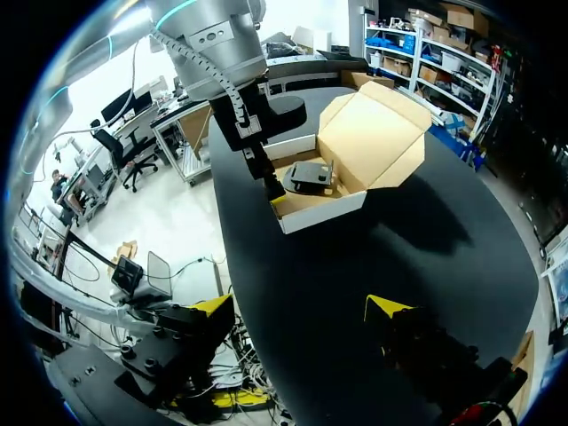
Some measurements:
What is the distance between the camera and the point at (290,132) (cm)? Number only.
47.4

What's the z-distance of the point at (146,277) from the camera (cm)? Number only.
71.8

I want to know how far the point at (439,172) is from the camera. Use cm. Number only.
36.5

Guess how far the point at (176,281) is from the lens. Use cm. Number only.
92.9

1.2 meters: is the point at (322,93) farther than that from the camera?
No

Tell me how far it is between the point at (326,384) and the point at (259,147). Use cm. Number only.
32.1

